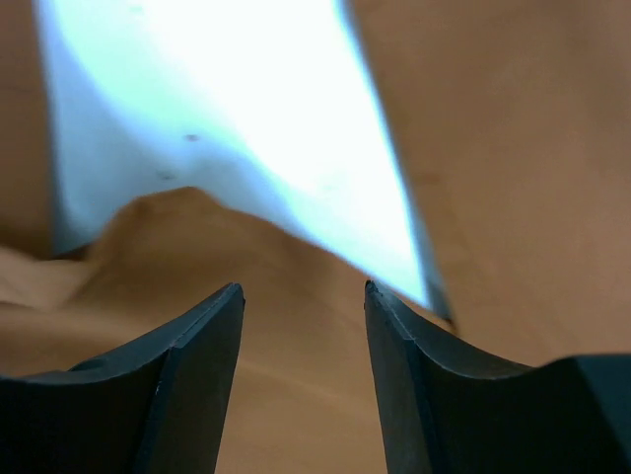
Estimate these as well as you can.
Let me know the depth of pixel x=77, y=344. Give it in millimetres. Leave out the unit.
231
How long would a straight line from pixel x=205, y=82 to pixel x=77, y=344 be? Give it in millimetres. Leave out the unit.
170
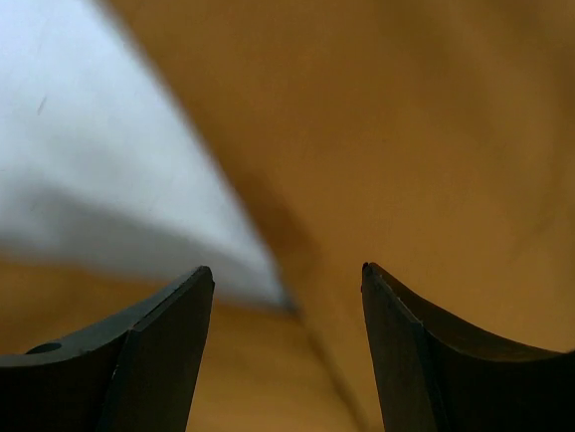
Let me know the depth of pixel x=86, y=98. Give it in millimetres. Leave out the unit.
186
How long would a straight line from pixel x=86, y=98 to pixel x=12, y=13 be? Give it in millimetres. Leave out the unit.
44
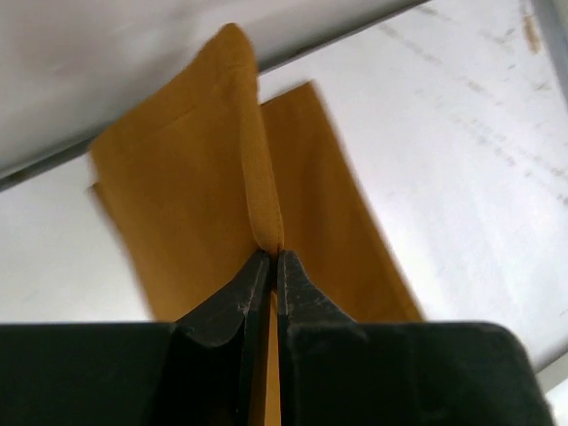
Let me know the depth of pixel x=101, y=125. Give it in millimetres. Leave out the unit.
279
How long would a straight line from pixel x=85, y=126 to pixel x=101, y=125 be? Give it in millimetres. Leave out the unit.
11
